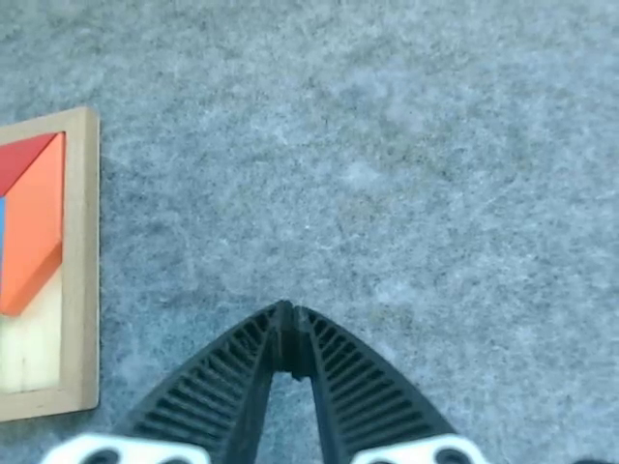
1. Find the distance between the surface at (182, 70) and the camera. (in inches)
About 7.4 inches.
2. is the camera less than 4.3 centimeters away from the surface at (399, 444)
No.
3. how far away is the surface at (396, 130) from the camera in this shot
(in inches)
About 6.3 inches.
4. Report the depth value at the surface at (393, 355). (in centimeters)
About 14.0 centimeters.
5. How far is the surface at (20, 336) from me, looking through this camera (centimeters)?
About 16.4 centimeters.
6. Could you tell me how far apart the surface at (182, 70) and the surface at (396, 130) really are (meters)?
About 0.096 meters.
